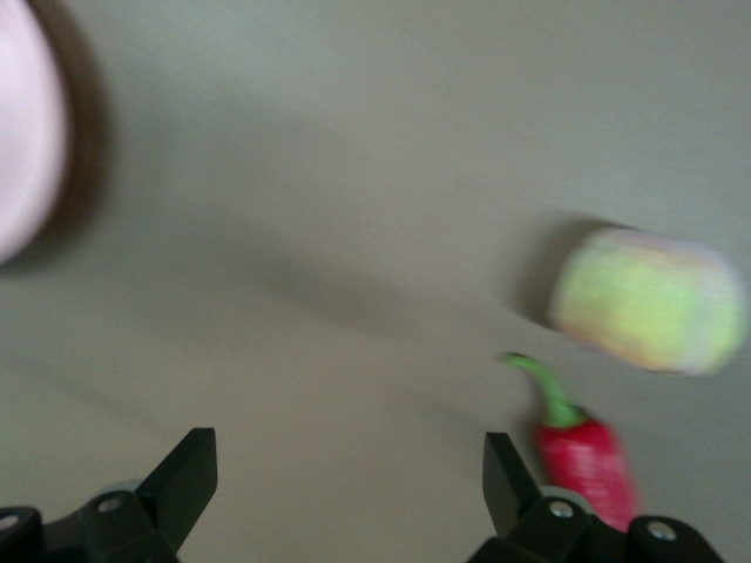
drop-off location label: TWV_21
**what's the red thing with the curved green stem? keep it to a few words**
a chili pepper

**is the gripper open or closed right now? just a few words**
it's open

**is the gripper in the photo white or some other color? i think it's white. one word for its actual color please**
black

**Work out how far left or right the chili at [587, 452] is from the claw. (Unit: centimeters) Roughly is fine. Count right as positive.**
+12

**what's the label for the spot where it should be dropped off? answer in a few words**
TWV_21

